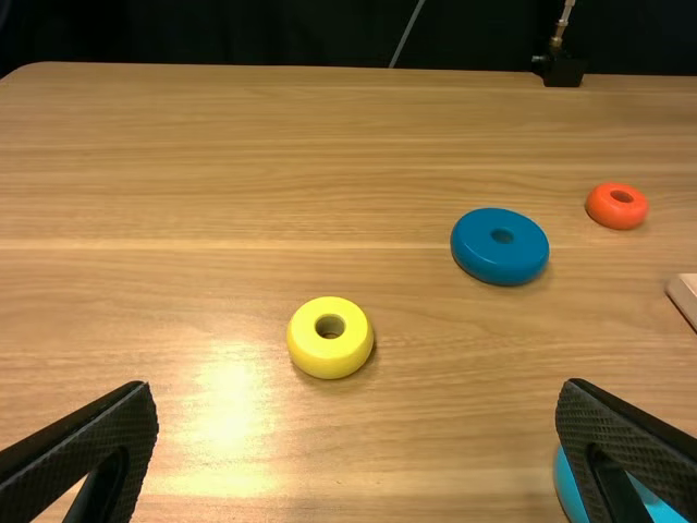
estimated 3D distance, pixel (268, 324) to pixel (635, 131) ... 0.449 m
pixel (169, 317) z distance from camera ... 0.258 m
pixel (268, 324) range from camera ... 0.257 m
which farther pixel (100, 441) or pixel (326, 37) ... pixel (326, 37)
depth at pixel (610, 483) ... 0.067 m
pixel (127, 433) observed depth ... 0.071 m
